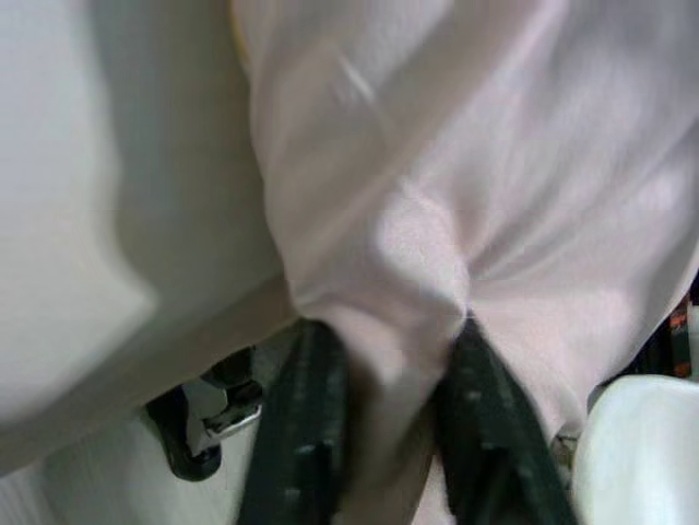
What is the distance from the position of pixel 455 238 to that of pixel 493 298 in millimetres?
33

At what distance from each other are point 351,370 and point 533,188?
51mm

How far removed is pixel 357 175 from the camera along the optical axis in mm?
77

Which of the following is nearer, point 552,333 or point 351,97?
point 351,97

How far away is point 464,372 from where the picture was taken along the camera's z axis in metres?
0.073

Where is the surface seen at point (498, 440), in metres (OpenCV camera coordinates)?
(0.021, 0.026, 0.065)

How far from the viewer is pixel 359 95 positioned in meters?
0.074

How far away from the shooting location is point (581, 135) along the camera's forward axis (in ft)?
0.293

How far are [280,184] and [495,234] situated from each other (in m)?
0.044

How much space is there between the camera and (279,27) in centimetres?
7.9

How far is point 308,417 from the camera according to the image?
0.217 ft

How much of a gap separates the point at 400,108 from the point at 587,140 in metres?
0.044

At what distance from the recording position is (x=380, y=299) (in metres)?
0.076

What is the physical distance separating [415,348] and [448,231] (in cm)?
2.2

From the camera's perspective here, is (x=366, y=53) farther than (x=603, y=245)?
No

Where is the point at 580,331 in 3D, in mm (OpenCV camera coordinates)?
(68, 21, 133)

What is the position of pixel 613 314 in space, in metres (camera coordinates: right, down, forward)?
(0.083, 0.017, 0.142)

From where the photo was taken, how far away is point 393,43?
7.3 centimetres

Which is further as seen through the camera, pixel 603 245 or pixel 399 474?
pixel 603 245

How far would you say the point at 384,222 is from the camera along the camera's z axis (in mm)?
74

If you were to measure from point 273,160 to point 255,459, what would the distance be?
54mm
